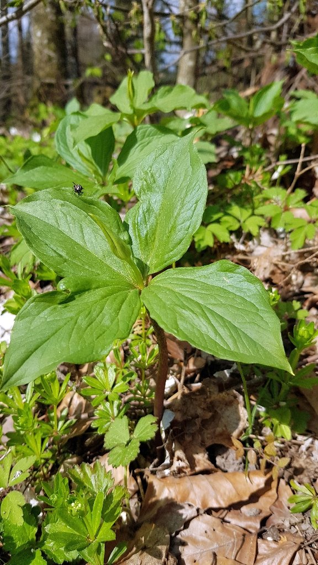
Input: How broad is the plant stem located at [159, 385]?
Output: 5 millimeters.
